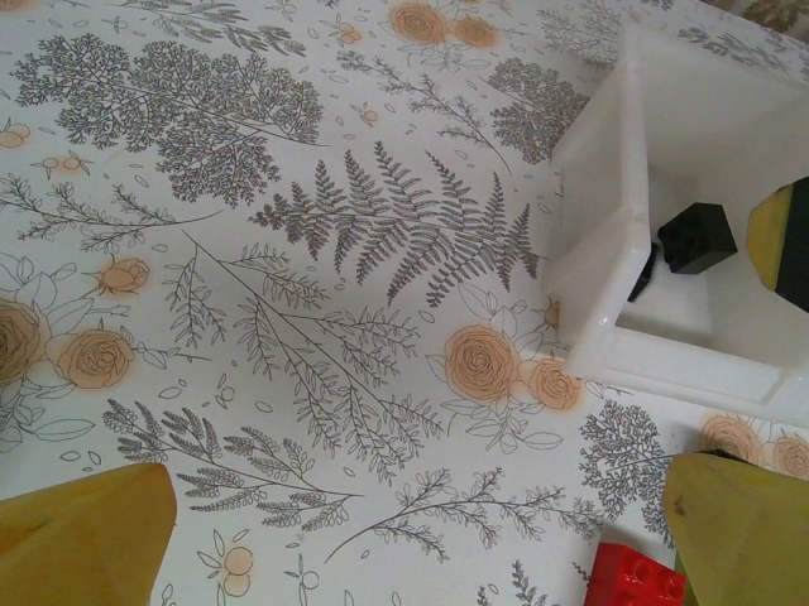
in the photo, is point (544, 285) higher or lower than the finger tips Higher.
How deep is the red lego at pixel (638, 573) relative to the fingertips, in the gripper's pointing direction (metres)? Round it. 0.07 metres.
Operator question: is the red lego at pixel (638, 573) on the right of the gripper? Yep.
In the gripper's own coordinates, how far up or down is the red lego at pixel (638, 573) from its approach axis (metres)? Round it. Down: 0.12 metres.
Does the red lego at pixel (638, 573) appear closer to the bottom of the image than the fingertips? Yep.
